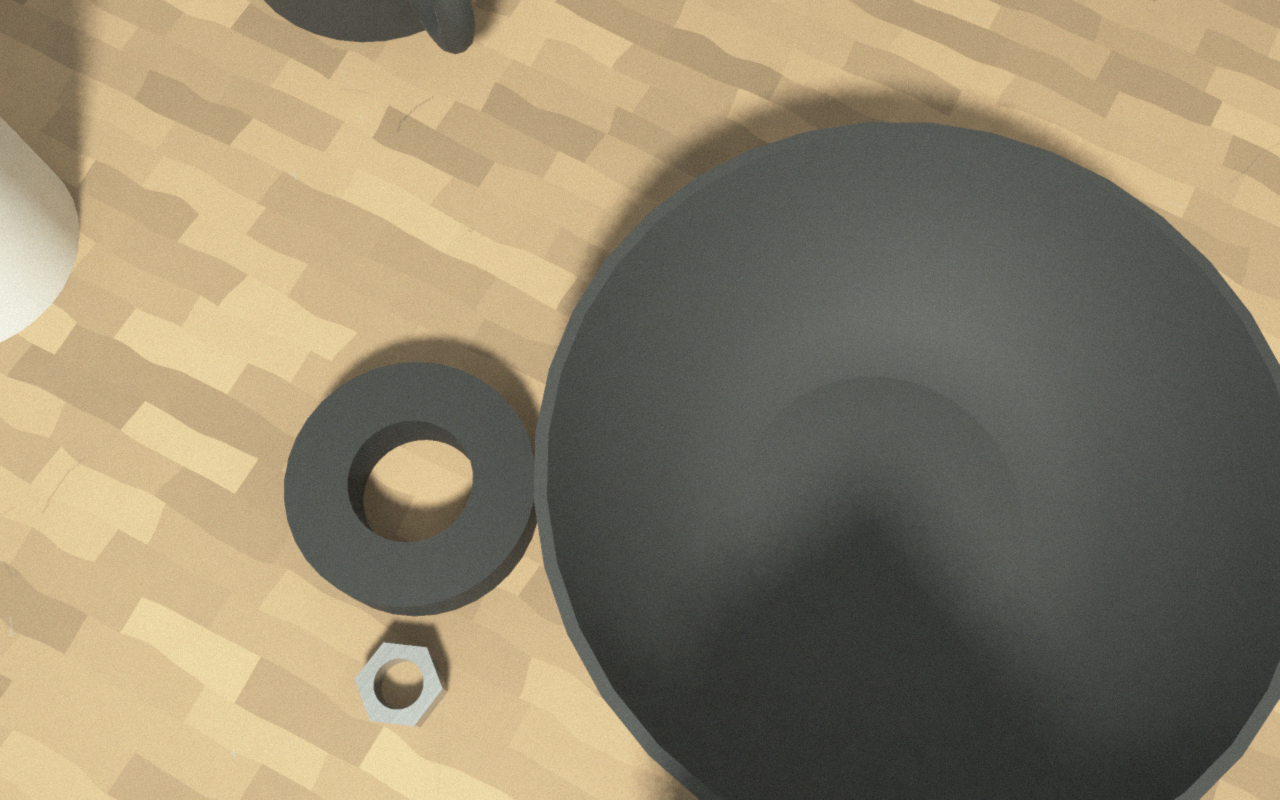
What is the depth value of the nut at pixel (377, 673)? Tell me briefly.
Depth: 29.3 cm.
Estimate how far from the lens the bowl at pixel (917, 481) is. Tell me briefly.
That's 31.4 cm.
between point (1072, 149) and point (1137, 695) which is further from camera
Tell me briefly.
Point (1072, 149), it's more distant.
